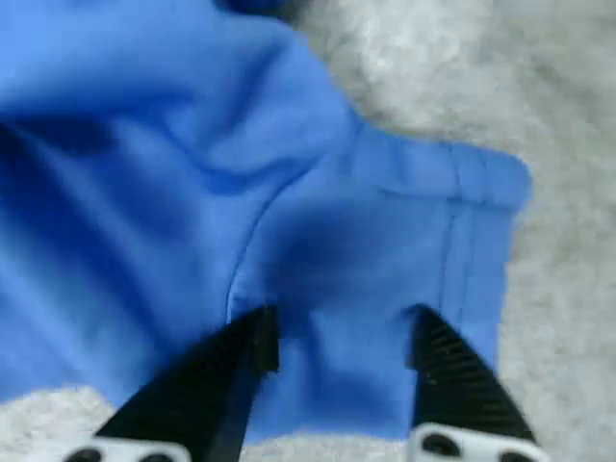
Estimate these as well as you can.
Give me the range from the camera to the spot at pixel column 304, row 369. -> 0.129 m.
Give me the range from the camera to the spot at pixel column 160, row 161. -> 0.095 m.
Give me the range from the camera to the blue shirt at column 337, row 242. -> 0.111 m.
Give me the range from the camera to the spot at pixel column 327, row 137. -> 0.091 m.
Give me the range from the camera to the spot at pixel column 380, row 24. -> 0.085 m.
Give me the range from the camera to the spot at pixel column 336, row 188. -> 0.100 m.
